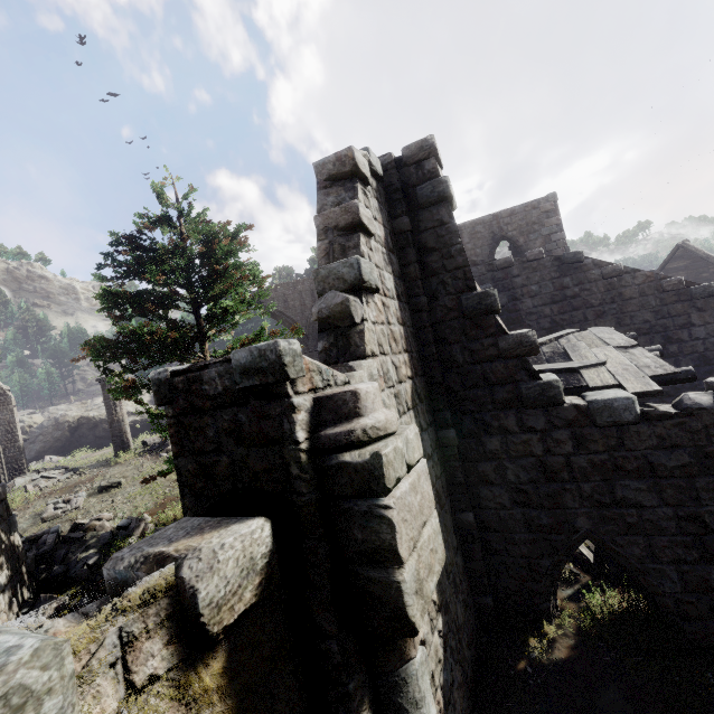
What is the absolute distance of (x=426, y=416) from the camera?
21.7ft

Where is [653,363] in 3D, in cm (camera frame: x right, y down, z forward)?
(597, 11, 723)

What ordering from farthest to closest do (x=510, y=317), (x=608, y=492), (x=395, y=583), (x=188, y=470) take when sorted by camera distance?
(x=510, y=317), (x=608, y=492), (x=188, y=470), (x=395, y=583)

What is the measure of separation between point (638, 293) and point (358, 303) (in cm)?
1365

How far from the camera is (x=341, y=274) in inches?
193

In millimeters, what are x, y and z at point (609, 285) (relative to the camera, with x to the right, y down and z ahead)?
(9645, -2737, 13696)

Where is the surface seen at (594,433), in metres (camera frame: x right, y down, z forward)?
(4.14, 1.33, 6.25)

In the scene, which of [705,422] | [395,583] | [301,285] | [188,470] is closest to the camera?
[395,583]

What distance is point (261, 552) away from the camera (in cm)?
222

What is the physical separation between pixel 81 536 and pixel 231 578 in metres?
13.8

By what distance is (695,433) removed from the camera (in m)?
5.68

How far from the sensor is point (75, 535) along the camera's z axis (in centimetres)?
1189

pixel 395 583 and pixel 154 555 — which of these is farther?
pixel 395 583

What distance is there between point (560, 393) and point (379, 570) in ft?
17.5

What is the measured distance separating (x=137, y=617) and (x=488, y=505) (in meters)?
6.73

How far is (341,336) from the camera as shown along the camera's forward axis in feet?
15.6

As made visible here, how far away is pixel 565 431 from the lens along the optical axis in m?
6.43

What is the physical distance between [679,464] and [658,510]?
0.85 metres

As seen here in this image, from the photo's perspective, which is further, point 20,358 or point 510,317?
point 20,358

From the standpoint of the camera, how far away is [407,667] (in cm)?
275

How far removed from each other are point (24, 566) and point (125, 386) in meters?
6.10

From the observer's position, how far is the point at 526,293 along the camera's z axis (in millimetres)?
14874

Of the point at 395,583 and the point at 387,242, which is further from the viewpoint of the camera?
the point at 387,242
